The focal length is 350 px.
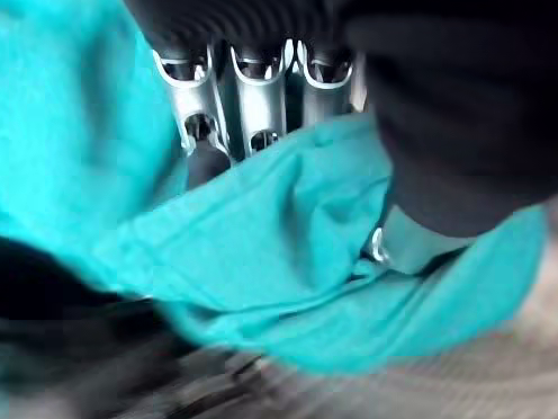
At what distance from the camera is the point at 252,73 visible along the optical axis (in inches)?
3.21

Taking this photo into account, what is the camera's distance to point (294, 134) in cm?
8.9

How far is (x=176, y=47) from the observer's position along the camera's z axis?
7.9 cm

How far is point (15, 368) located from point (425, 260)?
0.13 meters

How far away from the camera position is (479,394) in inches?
6.00

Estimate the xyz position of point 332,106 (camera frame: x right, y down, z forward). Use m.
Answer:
(0.013, -0.025, 0.085)

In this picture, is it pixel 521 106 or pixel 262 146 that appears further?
pixel 262 146

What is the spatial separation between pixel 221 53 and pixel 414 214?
5.8 cm

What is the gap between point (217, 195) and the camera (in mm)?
93

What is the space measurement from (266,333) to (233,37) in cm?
7.9

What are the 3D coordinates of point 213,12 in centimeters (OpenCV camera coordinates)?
(-1.2, -3.7, 6.8)

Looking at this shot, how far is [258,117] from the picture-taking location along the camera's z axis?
0.293 feet

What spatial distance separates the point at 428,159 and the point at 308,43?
34mm

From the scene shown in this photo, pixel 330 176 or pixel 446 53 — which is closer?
pixel 446 53

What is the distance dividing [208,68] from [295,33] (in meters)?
0.02

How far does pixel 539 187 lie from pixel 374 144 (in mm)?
36

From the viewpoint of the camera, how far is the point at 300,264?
9.4 cm

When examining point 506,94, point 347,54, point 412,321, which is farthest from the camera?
point 412,321

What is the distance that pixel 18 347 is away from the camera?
0.12 meters

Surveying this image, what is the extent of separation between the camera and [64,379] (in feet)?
0.38

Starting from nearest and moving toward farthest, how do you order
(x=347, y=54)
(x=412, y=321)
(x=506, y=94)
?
(x=506, y=94)
(x=347, y=54)
(x=412, y=321)

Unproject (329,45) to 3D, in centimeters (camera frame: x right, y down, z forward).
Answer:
(1.0, -3.3, 7.1)

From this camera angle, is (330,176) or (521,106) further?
(330,176)
